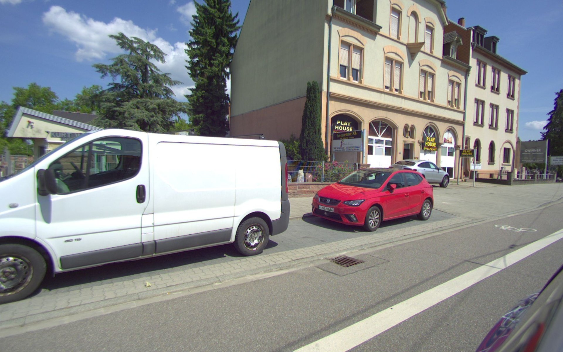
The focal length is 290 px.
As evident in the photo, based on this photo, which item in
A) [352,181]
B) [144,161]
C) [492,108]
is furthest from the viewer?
[492,108]

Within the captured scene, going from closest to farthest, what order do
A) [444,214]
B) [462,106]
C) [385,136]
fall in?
1. [444,214]
2. [385,136]
3. [462,106]

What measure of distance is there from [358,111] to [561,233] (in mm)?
11546

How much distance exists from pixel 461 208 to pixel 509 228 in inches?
119

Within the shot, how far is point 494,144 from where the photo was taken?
2837 centimetres

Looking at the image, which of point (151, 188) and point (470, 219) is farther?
point (470, 219)

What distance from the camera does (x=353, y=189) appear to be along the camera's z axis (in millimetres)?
7291

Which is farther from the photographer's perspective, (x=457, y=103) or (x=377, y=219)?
(x=457, y=103)

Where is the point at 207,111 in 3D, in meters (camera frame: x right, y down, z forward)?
(-6.14, -5.09, 25.36)

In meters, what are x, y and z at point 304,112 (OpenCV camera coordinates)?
(1.41, -3.07, 15.39)

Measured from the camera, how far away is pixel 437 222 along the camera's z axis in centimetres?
813

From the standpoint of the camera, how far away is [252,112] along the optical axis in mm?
22487

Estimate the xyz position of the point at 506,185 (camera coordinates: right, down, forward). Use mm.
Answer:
(16732, 902, 21318)

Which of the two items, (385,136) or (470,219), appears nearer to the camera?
(470,219)

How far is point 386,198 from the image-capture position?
282 inches

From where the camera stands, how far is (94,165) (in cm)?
354

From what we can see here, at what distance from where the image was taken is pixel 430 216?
8.52 meters

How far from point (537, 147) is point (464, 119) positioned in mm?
12454

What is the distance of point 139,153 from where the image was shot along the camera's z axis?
3.79 meters

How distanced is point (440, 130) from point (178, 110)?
47642mm

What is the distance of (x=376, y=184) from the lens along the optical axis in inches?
290

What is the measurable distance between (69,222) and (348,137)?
13.1 metres

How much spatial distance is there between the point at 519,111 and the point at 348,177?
33.2 meters
